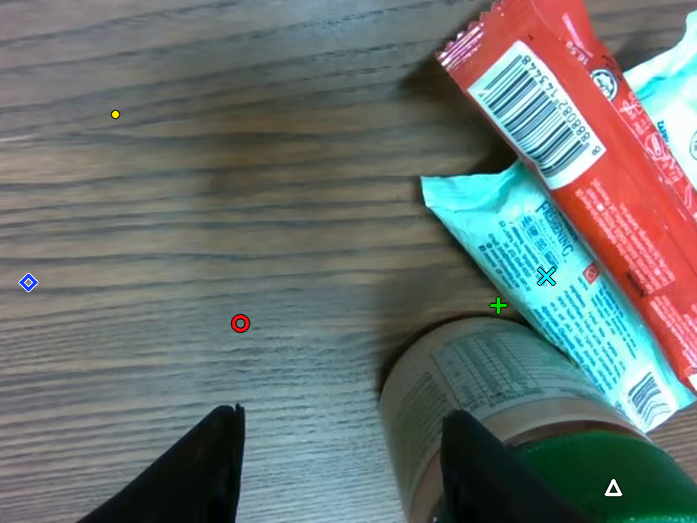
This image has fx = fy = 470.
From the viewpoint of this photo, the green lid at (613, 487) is nine centimetres away.
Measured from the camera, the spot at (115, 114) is thirteen centimetres away.
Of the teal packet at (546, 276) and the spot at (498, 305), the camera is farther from the spot at (498, 305).
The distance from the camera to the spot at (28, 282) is fourteen centimetres.
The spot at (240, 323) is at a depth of fifteen centimetres.
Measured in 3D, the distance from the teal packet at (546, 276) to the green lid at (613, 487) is six centimetres.
